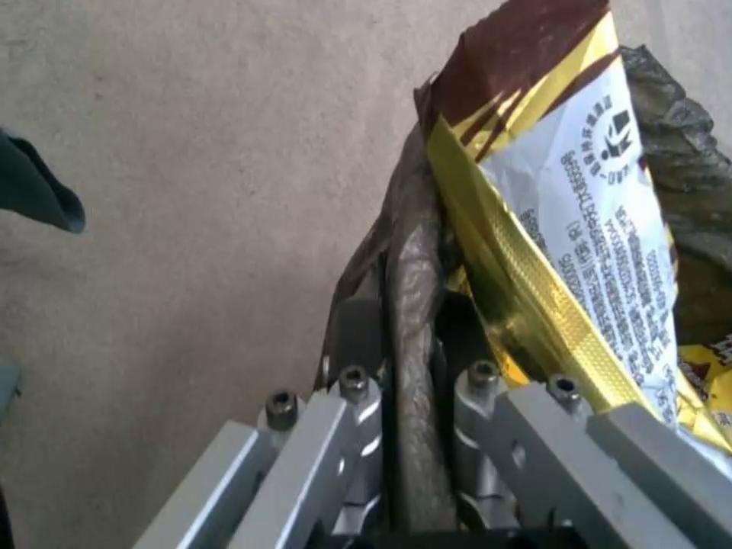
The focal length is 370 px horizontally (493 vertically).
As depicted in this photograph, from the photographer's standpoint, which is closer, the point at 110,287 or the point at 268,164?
the point at 110,287

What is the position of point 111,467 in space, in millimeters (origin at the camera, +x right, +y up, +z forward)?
(-228, -128, 335)

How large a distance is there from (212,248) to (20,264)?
6.44 inches

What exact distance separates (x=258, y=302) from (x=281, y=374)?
6.1 cm

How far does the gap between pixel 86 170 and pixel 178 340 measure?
156 millimetres

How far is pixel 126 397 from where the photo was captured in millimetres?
341

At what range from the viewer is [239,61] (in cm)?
44.6

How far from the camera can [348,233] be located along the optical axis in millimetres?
450

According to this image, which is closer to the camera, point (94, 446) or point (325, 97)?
point (94, 446)

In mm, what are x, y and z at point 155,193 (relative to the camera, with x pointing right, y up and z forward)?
(-214, 65, 380)

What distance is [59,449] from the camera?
328 millimetres

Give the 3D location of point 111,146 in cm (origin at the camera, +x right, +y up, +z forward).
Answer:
(-25.7, 10.0, 37.7)

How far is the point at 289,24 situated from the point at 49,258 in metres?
0.332

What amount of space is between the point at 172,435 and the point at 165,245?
0.449 ft

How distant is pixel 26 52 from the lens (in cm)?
37.6

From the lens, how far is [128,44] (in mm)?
410

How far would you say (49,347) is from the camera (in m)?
0.331

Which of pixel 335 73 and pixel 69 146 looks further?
pixel 335 73

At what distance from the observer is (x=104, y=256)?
356mm

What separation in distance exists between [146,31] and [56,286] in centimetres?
23.2

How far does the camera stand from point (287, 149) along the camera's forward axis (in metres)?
0.436
